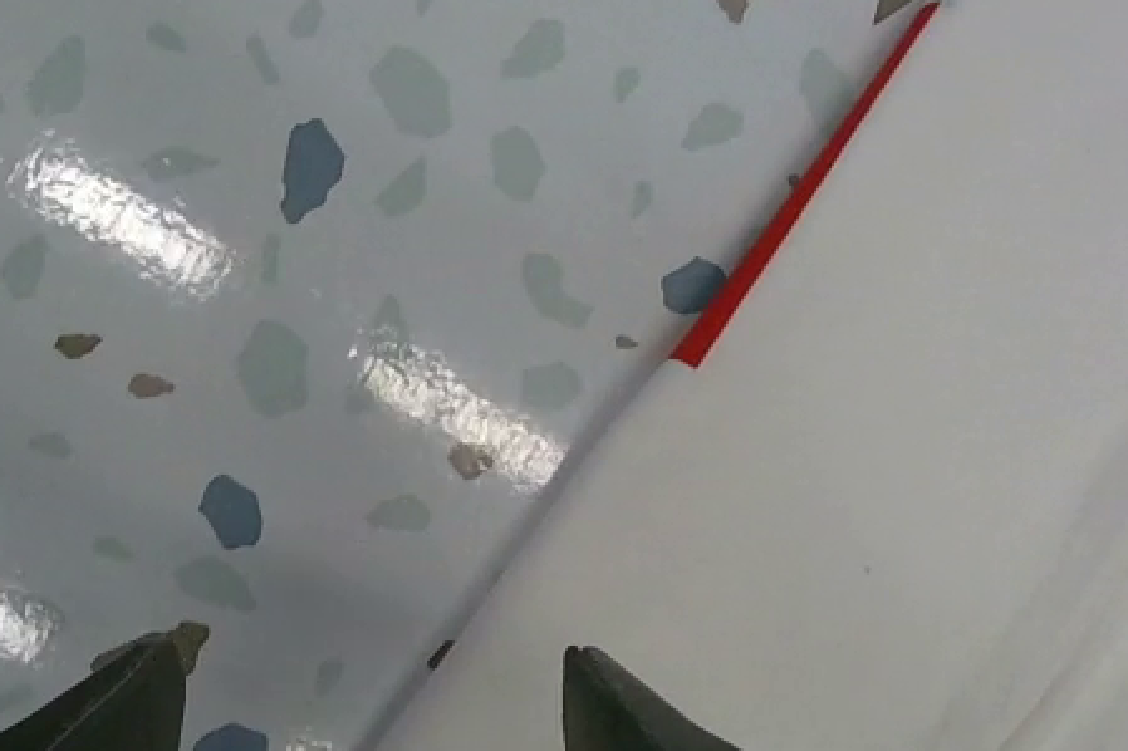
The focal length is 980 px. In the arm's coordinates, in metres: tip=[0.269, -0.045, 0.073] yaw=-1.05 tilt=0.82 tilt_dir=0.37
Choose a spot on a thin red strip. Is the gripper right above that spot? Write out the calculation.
Thin red strip: pixel (790, 212)
Going straight down, the gripper lands at: (332, 612)
Error right in the image ≈ 0.105 m
Error up in the image ≈ 0.090 m
Image right, in the arm's axes = (cos(yaw), sin(yaw)) = (cos(-1.05), sin(-1.05)) = (0.498, -0.867)
Image up, in the arm's axes = (-sin(yaw), cos(yaw)) = (0.867, 0.498)
Move = error right · image right + error up · image up = 0.105 · (0.498, -0.867) + 0.090 · (0.867, 0.498) = (0.130, -0.046) m
Target = tip + move = (0.269, -0.045) + (0.130, -0.046) = (0.399, -0.091) m
Distance to move = √(0.130² + (-0.046)²) = 0.138 m
Lined up (within 0.02 m)? 0.138 ≥ 0.02, so no
